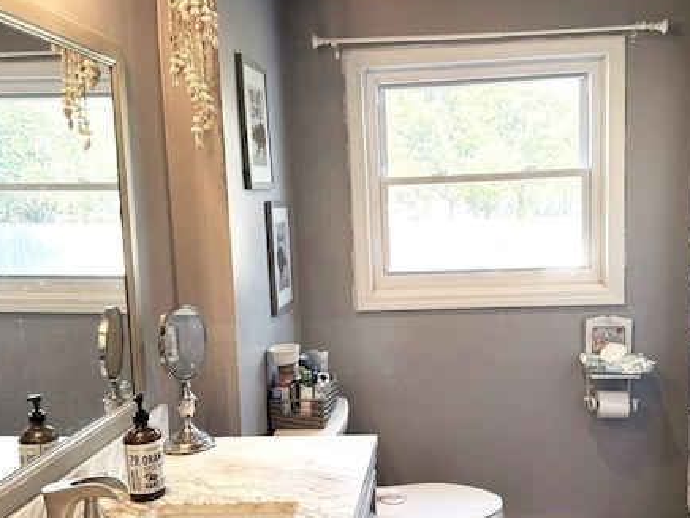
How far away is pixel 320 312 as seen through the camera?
2936 mm

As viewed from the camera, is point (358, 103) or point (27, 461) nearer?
point (27, 461)

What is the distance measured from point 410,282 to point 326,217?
41cm

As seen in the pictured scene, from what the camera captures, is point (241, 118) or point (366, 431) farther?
point (366, 431)

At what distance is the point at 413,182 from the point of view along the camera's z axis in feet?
9.57

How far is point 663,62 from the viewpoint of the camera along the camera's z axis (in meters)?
2.68

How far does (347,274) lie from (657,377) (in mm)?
1245

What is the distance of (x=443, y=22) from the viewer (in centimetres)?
277

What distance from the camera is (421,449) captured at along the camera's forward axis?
2.93m

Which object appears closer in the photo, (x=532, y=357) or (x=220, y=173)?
(x=220, y=173)

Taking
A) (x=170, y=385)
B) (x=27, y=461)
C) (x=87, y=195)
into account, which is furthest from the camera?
(x=170, y=385)

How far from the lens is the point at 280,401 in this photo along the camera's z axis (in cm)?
240

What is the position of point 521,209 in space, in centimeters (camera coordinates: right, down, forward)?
(68, -19, 287)

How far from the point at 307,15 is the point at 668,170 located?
1441mm

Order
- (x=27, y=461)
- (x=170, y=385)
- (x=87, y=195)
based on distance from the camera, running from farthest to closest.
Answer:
(x=170, y=385)
(x=87, y=195)
(x=27, y=461)

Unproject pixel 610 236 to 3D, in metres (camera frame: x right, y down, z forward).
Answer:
(0.98, -0.08, 2.74)

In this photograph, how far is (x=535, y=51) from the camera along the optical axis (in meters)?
2.73

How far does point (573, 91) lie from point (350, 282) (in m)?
1.11

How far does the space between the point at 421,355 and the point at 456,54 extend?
44.5 inches

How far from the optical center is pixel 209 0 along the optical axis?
189cm

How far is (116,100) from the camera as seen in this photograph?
1.79 m

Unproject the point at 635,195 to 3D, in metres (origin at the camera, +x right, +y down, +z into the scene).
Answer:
(1.07, -0.23, 2.73)

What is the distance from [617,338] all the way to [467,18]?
1.30 meters
